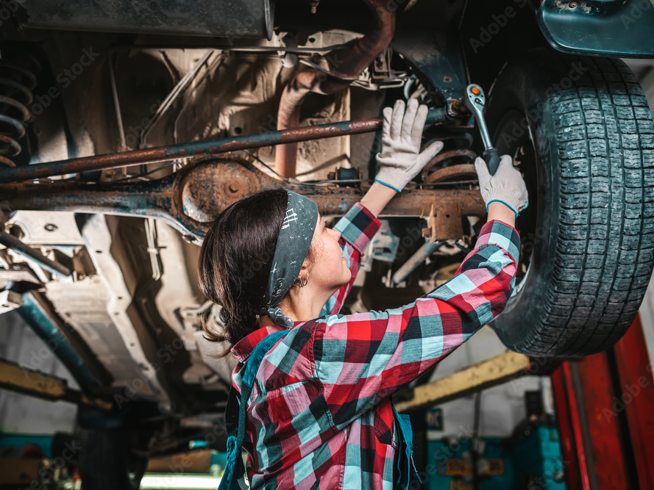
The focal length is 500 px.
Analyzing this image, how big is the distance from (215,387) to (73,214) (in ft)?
6.15

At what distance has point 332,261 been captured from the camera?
129 centimetres

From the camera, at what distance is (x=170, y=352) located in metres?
3.15

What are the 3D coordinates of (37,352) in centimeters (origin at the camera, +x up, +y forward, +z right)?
(-134, 633, -361)

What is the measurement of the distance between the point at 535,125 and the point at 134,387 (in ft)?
9.52

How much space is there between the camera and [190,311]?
2.82 metres

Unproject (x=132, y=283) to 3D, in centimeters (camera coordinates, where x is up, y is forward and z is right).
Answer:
(-20, 253, -97)

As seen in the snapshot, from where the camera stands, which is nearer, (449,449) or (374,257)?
(374,257)

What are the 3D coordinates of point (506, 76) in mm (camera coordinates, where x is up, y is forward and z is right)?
(560, 1635, 597)

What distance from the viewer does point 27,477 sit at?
12.7 feet

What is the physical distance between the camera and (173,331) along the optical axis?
9.96 ft

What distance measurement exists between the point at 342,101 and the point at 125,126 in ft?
3.14

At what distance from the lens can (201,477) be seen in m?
5.49

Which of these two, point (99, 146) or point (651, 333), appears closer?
point (99, 146)

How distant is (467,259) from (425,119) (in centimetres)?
60

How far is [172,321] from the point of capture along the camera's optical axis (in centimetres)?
294

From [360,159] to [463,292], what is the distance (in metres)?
1.33

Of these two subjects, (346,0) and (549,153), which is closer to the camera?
(549,153)

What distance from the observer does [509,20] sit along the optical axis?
1692mm

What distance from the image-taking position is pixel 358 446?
3.61ft

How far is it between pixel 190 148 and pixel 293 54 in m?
0.56

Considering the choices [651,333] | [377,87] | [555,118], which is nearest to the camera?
[555,118]

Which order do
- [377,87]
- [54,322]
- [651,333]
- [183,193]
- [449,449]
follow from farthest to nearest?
[449,449]
[651,333]
[54,322]
[377,87]
[183,193]
